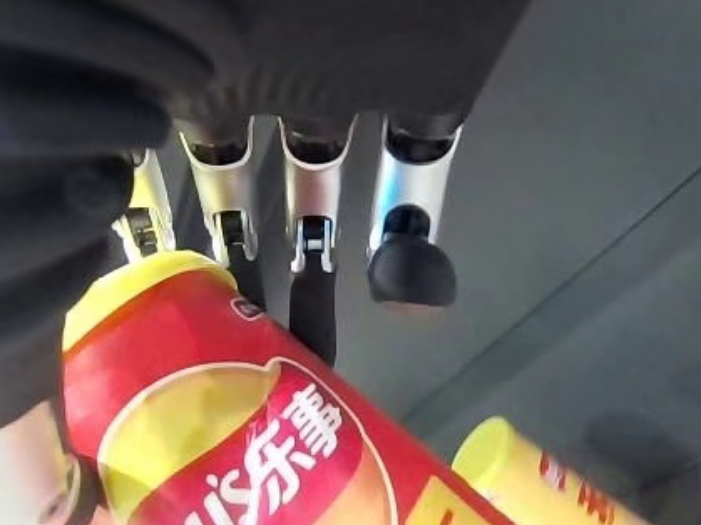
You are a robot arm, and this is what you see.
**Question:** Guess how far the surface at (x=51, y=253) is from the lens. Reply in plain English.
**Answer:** The distance from the camera to the surface at (x=51, y=253) comes out to 5.1 cm.

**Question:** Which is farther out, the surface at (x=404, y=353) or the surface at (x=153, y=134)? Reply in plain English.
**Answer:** Between the surface at (x=153, y=134) and the surface at (x=404, y=353), the one that lies farther from the camera is the surface at (x=404, y=353).

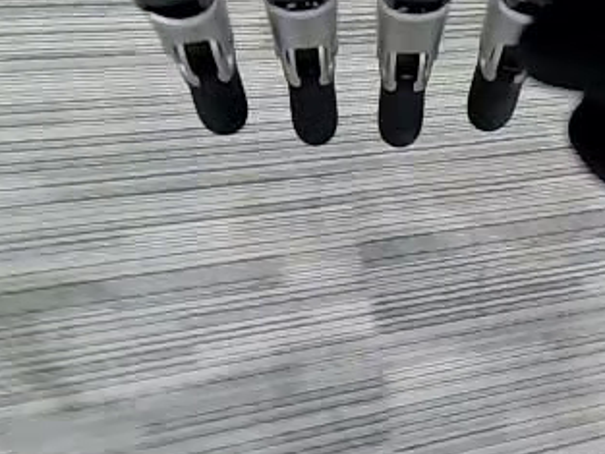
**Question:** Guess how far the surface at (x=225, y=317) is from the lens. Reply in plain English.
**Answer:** The distance from the camera to the surface at (x=225, y=317) comes out to 62.1 cm.

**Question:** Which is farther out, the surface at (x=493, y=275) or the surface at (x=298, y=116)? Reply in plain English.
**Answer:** Between the surface at (x=298, y=116) and the surface at (x=493, y=275), the one that lies farther from the camera is the surface at (x=493, y=275).

